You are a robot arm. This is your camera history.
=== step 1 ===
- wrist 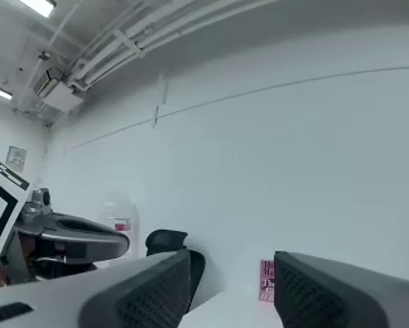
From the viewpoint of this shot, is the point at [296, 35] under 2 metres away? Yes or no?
Yes

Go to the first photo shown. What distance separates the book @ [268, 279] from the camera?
Approx. 0.94 metres

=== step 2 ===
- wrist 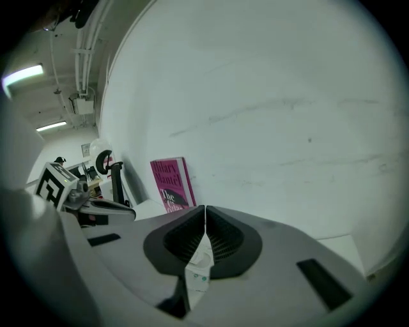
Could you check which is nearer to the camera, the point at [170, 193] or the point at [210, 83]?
The point at [210, 83]

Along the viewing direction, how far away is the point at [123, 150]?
Approx. 0.62 metres

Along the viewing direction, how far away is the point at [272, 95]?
Approx. 0.12 metres

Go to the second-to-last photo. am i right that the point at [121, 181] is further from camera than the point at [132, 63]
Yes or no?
No

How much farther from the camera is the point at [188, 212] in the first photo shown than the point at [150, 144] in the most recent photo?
1.03 metres

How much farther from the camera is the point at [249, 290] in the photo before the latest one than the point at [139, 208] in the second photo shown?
0.55 metres

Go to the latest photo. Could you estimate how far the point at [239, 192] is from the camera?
Approx. 0.21 metres

